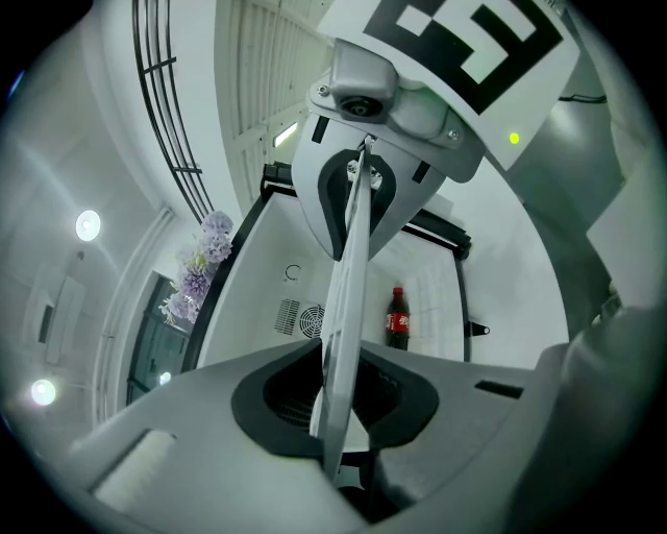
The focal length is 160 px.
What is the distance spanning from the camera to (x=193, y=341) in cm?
14.8

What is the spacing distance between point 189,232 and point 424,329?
4.251 metres

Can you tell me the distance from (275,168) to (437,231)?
342 millimetres

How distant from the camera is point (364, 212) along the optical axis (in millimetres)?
111

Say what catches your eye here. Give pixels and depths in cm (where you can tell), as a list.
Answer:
- shelf [349,272]
- cola bottle [396,318]: 37.8 cm

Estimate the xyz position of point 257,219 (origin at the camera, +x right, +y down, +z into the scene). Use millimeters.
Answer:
(-124, -76, 243)

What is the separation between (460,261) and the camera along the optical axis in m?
0.318

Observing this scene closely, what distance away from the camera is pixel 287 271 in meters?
0.426

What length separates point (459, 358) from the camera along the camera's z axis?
0.717 ft

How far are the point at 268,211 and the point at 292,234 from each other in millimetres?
119

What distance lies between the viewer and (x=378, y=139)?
7.3 cm

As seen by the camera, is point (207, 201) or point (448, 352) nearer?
point (448, 352)

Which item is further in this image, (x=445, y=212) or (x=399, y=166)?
(x=445, y=212)

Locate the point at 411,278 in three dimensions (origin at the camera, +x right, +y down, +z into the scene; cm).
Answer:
(22.3, 4.0, 41.9)

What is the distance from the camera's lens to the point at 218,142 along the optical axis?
1246 millimetres

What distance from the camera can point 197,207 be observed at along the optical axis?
2.264 meters

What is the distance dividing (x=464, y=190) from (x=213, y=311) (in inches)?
23.33

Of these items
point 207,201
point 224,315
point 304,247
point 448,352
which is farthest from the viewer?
point 207,201
